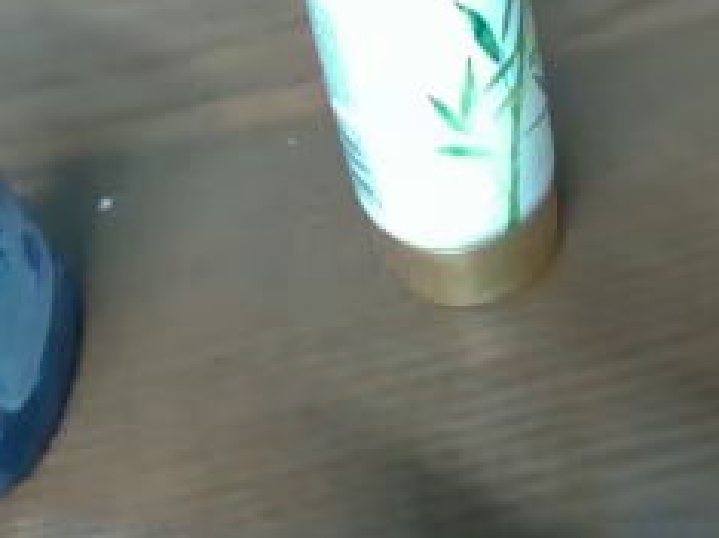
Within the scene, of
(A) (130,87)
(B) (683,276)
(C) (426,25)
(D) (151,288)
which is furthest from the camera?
(A) (130,87)

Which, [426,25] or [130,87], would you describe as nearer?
[426,25]

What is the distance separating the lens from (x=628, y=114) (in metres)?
0.279

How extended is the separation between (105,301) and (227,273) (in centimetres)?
3.6

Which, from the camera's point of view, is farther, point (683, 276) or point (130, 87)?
point (130, 87)

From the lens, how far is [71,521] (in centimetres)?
24.1

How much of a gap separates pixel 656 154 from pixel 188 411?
14.2 centimetres

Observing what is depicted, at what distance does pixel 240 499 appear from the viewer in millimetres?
234

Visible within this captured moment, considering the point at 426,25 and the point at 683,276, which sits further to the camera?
the point at 683,276

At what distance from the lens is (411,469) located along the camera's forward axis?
0.229 metres

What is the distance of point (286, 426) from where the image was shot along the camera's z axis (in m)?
0.244

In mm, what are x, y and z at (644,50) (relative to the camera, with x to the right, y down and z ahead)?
(84, -64, 293)

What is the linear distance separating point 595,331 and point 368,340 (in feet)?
0.185

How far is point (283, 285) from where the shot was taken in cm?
27.1

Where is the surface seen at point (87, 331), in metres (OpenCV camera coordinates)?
(-0.076, 0.018, 0.278)

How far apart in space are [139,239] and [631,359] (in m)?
0.146

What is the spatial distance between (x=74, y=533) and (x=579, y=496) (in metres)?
0.120

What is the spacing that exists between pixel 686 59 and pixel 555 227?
0.076m

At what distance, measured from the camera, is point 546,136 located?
0.223 metres

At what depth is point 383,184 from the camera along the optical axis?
0.221m

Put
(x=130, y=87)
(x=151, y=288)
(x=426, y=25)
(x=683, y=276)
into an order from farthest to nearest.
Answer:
(x=130, y=87)
(x=151, y=288)
(x=683, y=276)
(x=426, y=25)

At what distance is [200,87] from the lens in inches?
12.99

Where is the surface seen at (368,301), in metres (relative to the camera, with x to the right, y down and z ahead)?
(0.003, 0.009, 0.261)
